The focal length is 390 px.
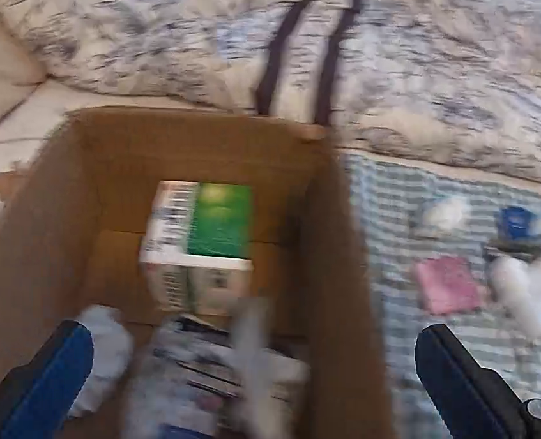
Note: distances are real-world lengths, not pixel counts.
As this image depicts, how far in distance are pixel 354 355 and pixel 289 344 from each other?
0.372ft

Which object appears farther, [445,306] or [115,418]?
[445,306]

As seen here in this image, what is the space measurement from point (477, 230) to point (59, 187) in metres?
0.46

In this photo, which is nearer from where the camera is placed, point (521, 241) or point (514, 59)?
point (521, 241)

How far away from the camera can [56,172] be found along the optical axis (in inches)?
10.39

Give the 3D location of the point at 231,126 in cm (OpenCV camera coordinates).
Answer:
(-3.0, -7.2, 29.8)

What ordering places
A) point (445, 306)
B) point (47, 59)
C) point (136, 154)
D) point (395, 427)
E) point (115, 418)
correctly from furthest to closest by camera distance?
point (47, 59)
point (445, 306)
point (136, 154)
point (115, 418)
point (395, 427)

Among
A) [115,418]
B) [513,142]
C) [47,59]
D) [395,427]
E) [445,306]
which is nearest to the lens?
[395,427]

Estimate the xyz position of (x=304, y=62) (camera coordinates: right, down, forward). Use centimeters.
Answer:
(5.1, -23.1, 54.8)

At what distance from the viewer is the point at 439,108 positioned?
20.42 inches

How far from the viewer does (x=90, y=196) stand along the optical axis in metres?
0.33

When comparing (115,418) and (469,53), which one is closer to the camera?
(115,418)

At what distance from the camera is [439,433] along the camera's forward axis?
0.894 ft

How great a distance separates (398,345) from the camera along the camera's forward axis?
0.33m

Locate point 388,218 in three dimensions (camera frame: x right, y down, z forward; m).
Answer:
(0.139, -0.001, 0.450)

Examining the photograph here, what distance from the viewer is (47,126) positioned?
0.52 m

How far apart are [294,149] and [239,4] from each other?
47.9 centimetres

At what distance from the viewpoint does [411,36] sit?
0.68 meters

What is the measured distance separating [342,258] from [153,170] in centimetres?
17.9

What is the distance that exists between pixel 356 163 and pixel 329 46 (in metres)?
0.22

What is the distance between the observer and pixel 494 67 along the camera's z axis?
0.63 metres

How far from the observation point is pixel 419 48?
0.66m

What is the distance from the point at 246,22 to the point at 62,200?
45.3cm
